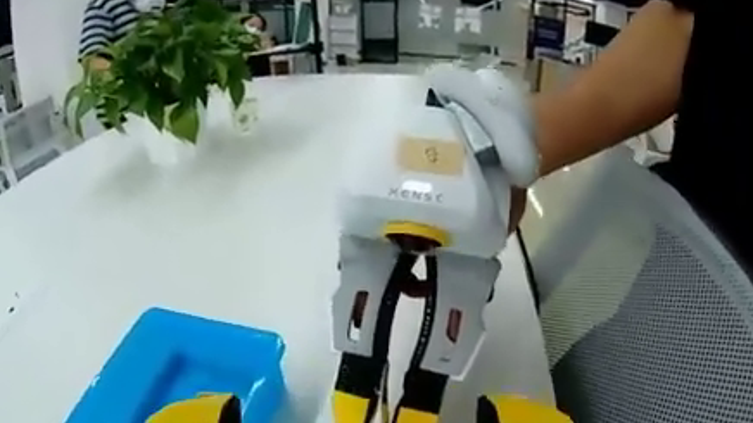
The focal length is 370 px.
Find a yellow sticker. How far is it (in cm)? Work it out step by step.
Pixel: (436, 156)
Endpoints: (397, 153), (462, 159)
Size in the image = √((462 − 397)² + (159 − 153)²) = 65 px
Actual size ≈ 2.4 cm
Distance from the camera = focal length × actual size / size in the image = 370 × 2.4 / 65 = 13.7 cm
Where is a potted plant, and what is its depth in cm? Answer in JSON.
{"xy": [185, 50], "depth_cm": 50.1}
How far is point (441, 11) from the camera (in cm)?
512.2
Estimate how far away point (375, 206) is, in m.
0.130
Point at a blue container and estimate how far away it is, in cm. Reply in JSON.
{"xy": [173, 358], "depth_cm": 26.5}
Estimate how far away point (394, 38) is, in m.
5.553
